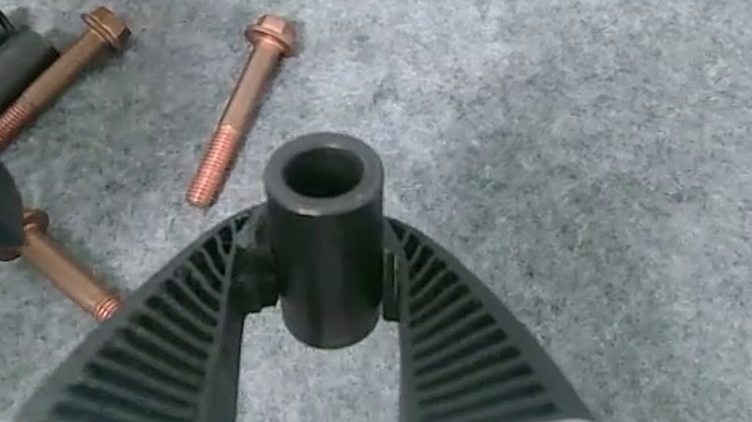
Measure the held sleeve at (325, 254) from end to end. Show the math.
Physical size ≈ 4.1 cm
Edge pixels: (322, 132), (328, 348)
Apparent size = √((328 − 322)² + (348 − 132)²) = 216 px
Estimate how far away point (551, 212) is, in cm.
23.2
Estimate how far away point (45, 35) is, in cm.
27.9
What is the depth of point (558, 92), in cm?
25.1
